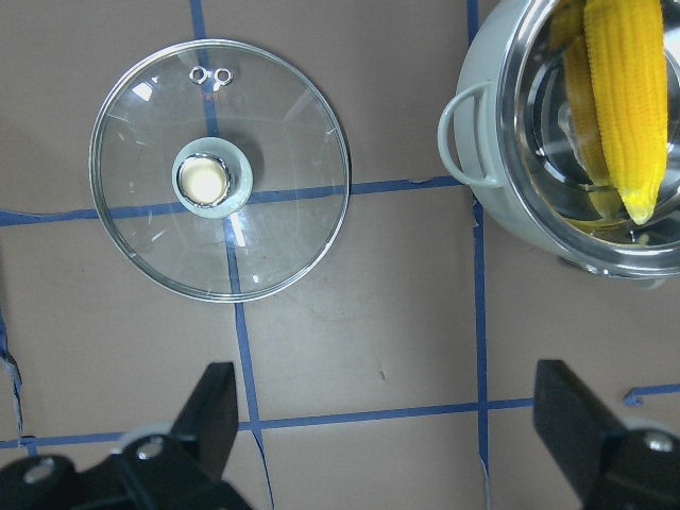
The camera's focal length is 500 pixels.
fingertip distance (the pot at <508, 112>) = 231 mm
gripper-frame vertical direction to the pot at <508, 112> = up
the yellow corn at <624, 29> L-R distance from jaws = right 178 mm
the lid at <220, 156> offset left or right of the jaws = left 123 mm
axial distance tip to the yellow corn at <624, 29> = 231 mm
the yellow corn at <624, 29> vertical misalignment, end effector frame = up 154 mm
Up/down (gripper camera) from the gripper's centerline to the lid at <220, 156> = up
